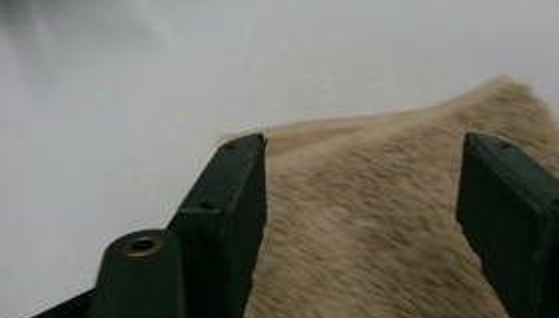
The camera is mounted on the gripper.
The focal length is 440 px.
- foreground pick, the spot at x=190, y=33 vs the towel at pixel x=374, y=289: towel at pixel x=374, y=289
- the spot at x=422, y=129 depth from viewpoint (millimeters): 161
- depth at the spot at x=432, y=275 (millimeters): 134
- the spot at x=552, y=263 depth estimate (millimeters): 65
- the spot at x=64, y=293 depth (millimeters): 172
